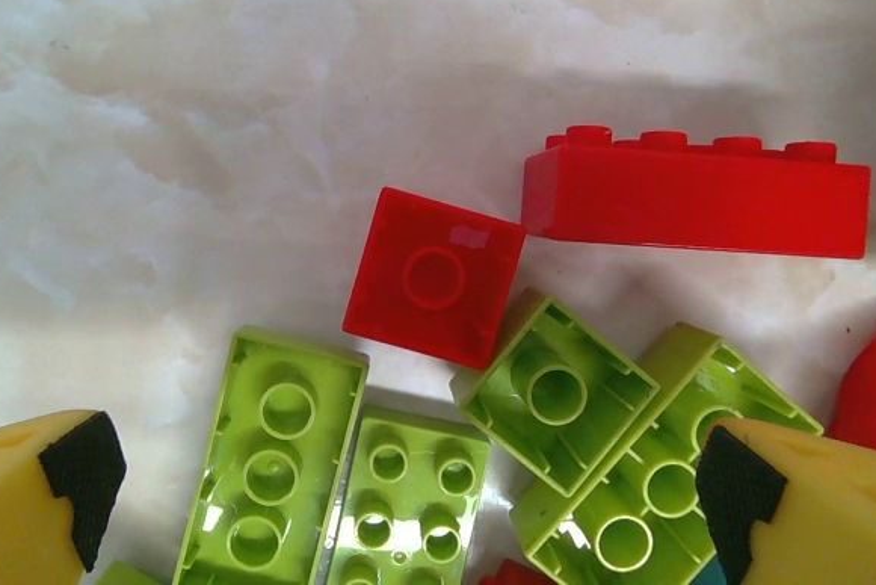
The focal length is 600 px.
Prompt: Work out how far the small red lego located at (434,275) is from the camera's viewpoint.
Response: 0.13m

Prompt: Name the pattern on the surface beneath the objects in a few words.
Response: Cloudy, marble-like mottling

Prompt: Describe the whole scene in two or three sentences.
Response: Several red and lime green toy building bricks lie on a pale, glossy surface, some upside down so their hollow undersides show. Two yellow gripper fingers with black pads reach in from the lower left and lower right. Other red and teal things are only partly visible at the bottom and right edges.

Prompt: Give your best guess for how wide the small red lego located at (434,275) is.
Response: 0.03m

Prompt: Let me check the distance from the small red lego located at (434,275) to the long red lego located at (690,198).
Response: 0.05m

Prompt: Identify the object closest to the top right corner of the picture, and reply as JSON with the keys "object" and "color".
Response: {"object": "toy building brick", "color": "red"}

